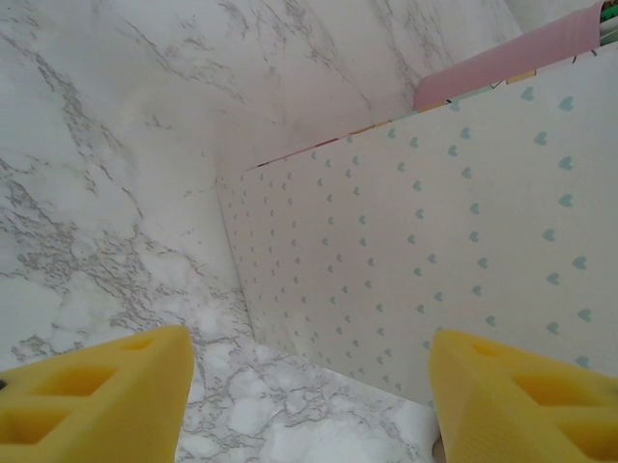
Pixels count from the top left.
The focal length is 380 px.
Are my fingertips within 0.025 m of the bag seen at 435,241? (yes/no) no
